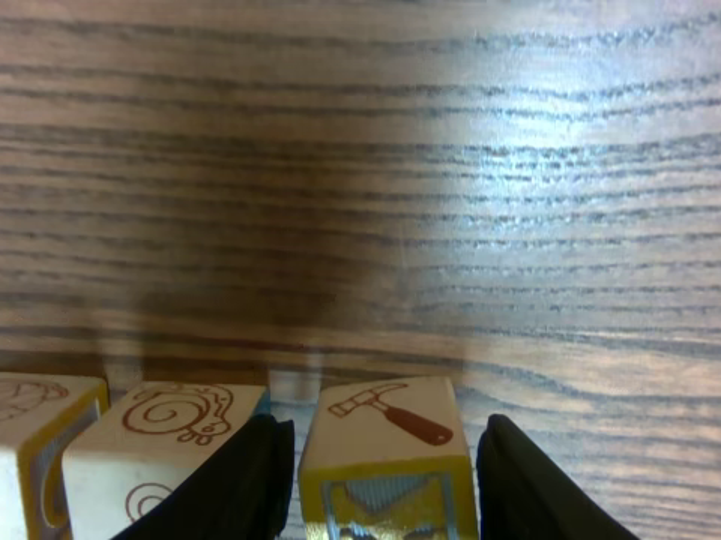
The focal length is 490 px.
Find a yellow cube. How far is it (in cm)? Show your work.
Location: (385, 464)
Edges: (302, 459), (469, 459)
Apparent span = 469 − 302 = 167 px
Actual span ≈ 2.9 cm
Distance from the camera = focal length × actual span ÷ apparent span = 490 × 2.9 ÷ 167 = 8.5 cm
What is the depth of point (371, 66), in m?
0.097
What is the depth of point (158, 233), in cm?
10.7
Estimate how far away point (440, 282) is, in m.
0.106
